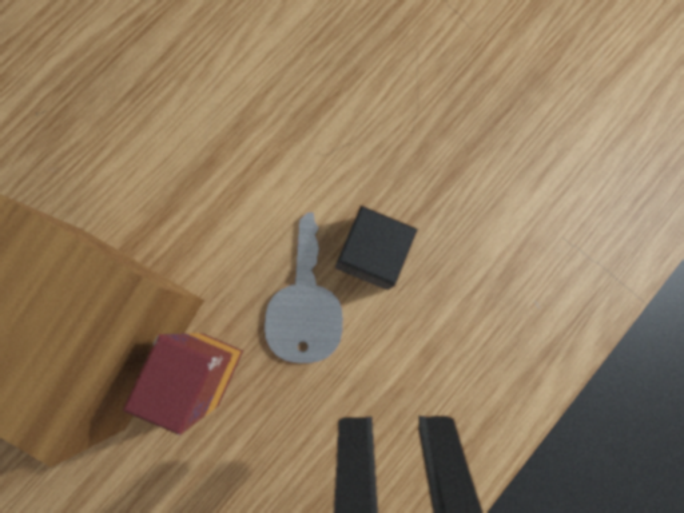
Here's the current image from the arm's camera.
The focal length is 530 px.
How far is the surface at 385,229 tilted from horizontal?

0°

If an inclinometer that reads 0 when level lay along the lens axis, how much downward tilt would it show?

82°

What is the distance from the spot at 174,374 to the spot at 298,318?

6.3 centimetres

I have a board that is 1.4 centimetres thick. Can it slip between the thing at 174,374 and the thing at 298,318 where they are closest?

no

